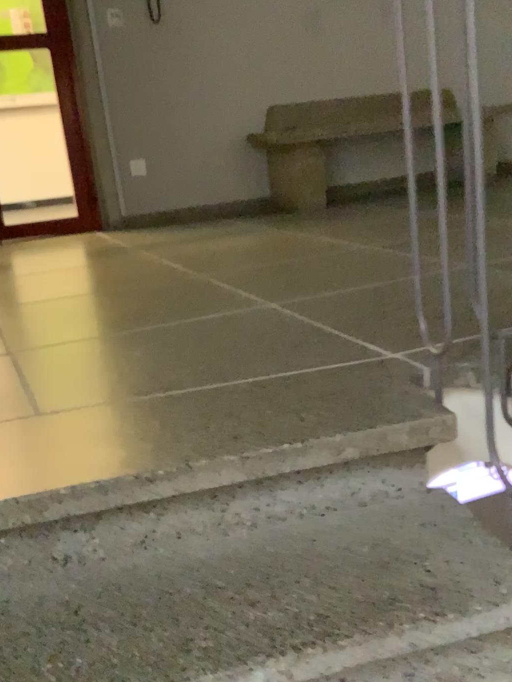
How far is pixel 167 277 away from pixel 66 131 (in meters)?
2.13

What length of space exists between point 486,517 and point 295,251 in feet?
6.52

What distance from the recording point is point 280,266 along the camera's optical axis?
2893mm

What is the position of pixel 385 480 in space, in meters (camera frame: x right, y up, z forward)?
(0.23, -0.24, 1.39)

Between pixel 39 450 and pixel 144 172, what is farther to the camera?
pixel 144 172

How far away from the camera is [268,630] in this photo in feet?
3.59

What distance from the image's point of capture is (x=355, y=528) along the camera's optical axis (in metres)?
1.32

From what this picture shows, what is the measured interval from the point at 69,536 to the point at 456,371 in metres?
0.82

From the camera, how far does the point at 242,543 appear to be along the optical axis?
4.29 ft

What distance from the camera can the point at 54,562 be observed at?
1286 mm

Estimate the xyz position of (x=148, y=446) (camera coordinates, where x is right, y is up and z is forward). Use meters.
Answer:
(-0.18, -0.18, 1.36)

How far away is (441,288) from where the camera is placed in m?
1.59

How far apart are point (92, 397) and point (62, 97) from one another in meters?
3.39

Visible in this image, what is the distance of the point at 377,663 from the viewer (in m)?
1.12

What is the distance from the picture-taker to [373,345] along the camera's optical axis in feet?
5.94

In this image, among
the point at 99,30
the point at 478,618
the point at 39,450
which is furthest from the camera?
the point at 99,30

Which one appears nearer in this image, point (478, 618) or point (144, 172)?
point (478, 618)

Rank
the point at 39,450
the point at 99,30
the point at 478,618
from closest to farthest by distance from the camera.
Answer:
the point at 478,618, the point at 39,450, the point at 99,30

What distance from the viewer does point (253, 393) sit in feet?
5.08

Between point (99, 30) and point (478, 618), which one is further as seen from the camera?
point (99, 30)

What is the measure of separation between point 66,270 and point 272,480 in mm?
2260

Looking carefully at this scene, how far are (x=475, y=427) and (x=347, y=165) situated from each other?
132 inches

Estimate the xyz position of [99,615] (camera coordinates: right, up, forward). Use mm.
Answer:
(-224, -394, 1162)
